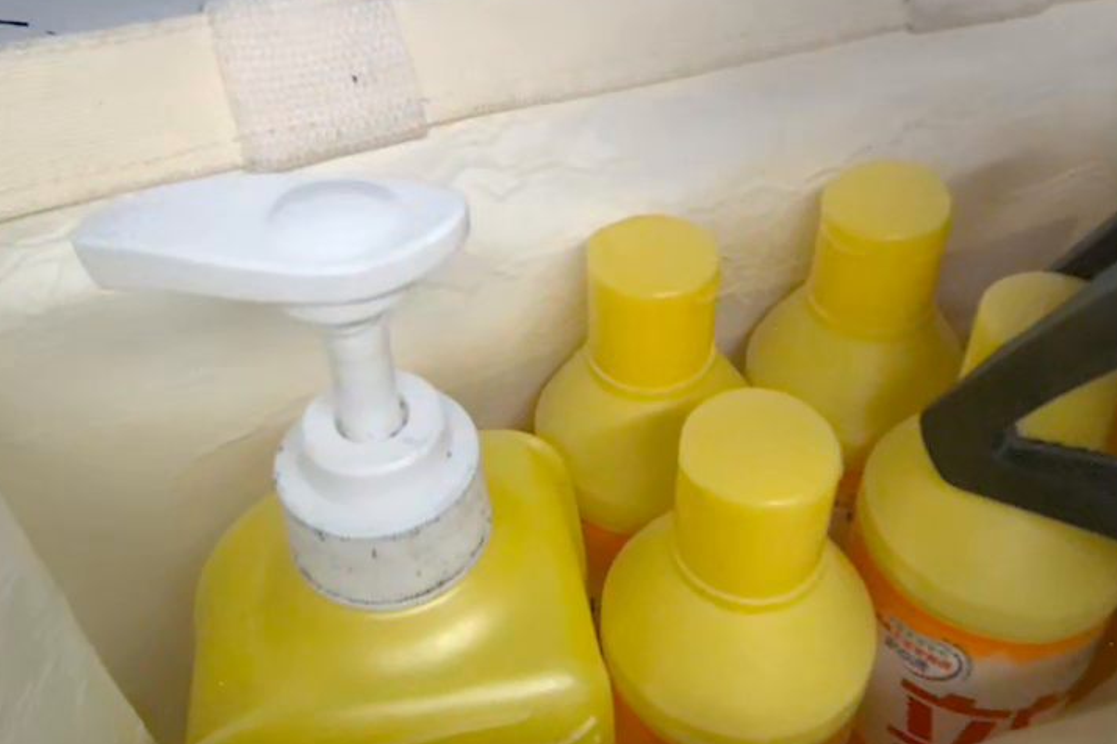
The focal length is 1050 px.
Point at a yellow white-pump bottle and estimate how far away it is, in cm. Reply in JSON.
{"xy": [393, 661], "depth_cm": 17.6}
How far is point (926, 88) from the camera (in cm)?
25.4
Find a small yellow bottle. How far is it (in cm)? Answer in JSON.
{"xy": [737, 604], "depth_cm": 18.7}
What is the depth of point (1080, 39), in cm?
26.0
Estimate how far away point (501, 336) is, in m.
0.245
